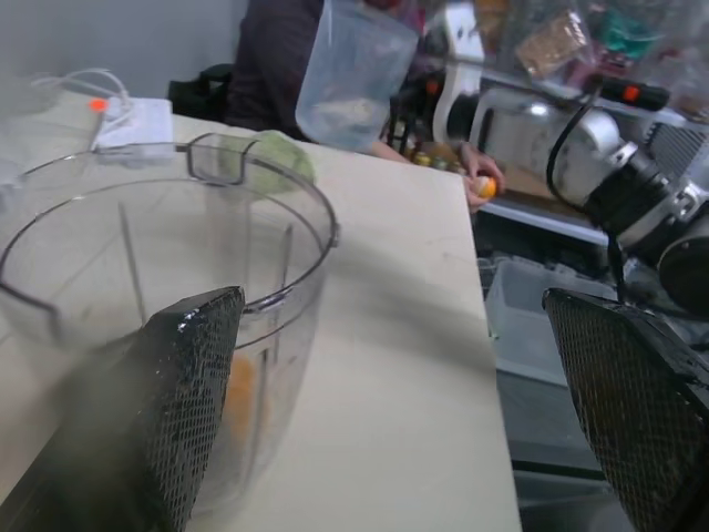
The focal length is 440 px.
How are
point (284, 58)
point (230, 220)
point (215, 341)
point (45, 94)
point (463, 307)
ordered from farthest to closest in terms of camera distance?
point (284, 58)
point (45, 94)
point (463, 307)
point (230, 220)
point (215, 341)

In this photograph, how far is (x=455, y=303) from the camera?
1.431ft

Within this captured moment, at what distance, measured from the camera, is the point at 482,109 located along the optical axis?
0.360m

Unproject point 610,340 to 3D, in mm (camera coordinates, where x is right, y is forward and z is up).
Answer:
(45, 75, -13)

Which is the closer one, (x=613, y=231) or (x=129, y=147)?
(x=129, y=147)

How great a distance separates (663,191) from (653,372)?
0.986 ft

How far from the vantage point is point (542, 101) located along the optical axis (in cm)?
33.8

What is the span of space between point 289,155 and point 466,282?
27.5 centimetres

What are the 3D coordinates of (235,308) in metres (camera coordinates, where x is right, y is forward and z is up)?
(-0.026, 0.096, -0.009)

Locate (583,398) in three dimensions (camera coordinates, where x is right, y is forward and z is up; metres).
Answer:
(0.045, 0.083, -0.025)

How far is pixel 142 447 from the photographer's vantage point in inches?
2.19

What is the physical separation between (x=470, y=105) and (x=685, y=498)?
1.185ft

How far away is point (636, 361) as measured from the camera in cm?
6.9

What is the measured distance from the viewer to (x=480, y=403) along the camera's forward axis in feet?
1.115

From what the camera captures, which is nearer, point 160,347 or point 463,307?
point 160,347

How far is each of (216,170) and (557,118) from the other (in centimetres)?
25.4

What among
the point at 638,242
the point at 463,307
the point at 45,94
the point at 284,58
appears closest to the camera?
the point at 638,242

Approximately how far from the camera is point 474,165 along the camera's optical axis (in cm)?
74.8

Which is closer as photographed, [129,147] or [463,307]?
[129,147]

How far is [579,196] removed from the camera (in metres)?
0.329

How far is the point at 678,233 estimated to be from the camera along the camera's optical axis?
30.2 centimetres

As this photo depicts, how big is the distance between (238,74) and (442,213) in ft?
2.060

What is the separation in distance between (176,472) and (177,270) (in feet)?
0.685
